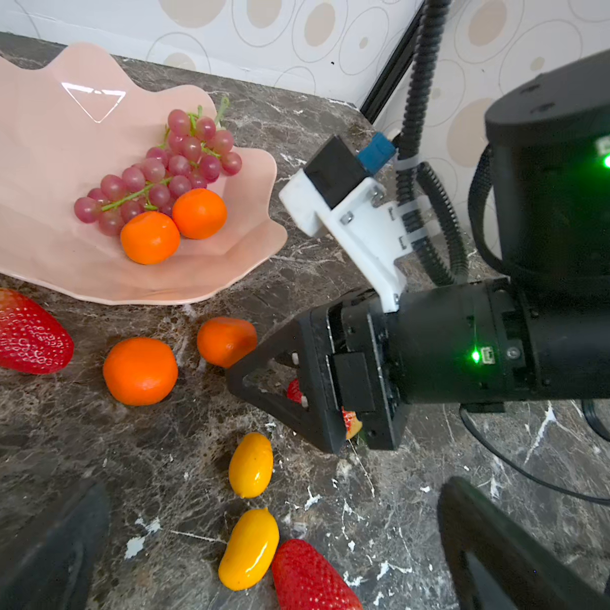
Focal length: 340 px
To bring the tangerine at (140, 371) into line with the stationary gripper, toward which side of the picture should it be moved?
Answer: right
is the gripper right of the fruit bowl at (18, 138)? Reply YES or NO.
Answer: YES
To place the tangerine at the large strawberry at (1, 329), which direction across the image would it travel, left or right?
Answer: left
